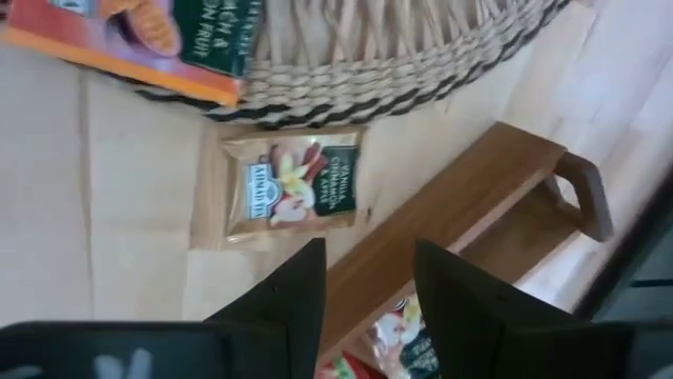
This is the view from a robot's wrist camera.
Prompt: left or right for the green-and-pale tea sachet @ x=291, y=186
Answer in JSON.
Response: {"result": "left"}

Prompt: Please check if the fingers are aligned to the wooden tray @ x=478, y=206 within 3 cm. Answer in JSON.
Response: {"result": false}

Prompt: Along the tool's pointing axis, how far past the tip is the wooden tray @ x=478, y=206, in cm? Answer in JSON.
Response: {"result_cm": 7.4}

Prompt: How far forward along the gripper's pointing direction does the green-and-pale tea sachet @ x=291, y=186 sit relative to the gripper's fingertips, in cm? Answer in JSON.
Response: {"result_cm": 7.1}

